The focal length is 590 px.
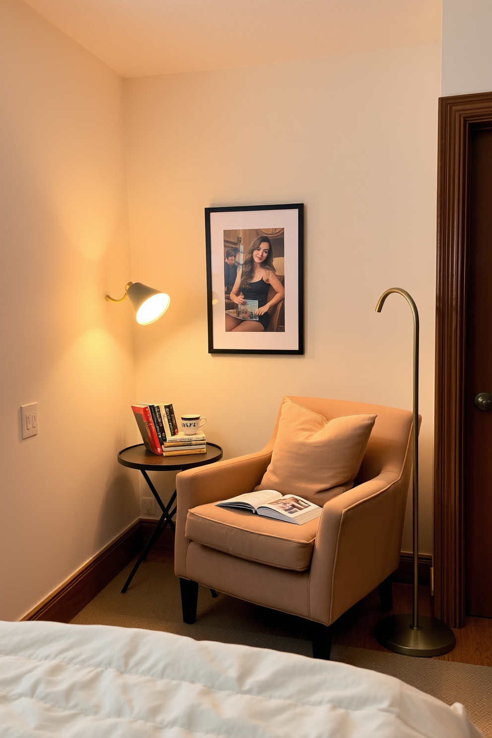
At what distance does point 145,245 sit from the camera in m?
3.31

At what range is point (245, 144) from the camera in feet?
10.1

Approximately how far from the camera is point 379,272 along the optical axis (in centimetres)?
296

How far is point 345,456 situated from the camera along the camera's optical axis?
246 centimetres

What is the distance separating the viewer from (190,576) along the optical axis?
247 centimetres

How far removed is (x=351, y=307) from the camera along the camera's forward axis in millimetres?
3006

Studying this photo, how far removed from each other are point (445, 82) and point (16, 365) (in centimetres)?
207

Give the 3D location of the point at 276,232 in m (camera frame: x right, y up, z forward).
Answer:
(0.16, 0.71, 3.06)

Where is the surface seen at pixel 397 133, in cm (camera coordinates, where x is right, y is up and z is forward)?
(74, 115, 287)

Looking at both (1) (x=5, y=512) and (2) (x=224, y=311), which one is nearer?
(1) (x=5, y=512)

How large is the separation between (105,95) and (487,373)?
7.63ft

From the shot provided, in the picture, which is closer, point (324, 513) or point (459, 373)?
point (324, 513)

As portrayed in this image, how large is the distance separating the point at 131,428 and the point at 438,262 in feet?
6.20

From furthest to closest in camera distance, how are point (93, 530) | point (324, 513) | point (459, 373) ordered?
point (93, 530), point (459, 373), point (324, 513)

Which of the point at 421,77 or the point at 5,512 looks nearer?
the point at 5,512

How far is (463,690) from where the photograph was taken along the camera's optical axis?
6.91 feet

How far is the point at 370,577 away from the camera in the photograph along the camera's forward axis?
234cm

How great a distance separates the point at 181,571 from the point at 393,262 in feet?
5.82

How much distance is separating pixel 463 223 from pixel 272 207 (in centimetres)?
101

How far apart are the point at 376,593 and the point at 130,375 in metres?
1.74

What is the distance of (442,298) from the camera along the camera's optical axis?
2469 millimetres

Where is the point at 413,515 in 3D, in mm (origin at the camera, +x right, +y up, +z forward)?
(686, -599, 2400)

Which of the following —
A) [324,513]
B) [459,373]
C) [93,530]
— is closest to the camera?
[324,513]
